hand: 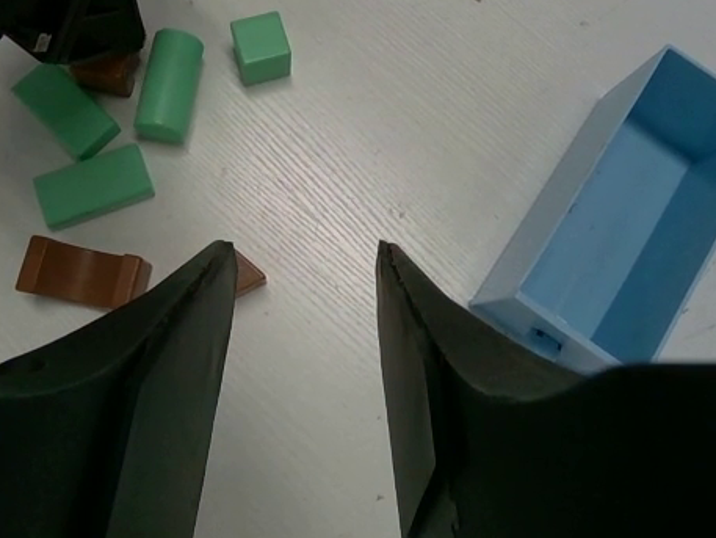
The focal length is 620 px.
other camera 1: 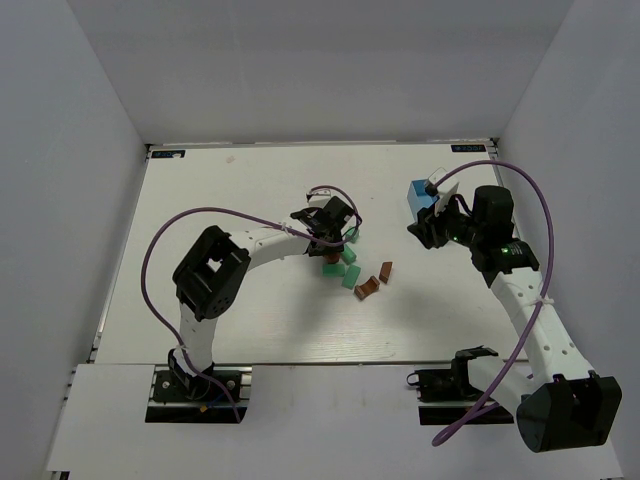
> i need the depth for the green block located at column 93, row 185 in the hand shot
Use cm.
Maybe 34.3 cm.
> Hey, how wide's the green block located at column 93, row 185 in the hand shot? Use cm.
I'd estimate 3.2 cm.
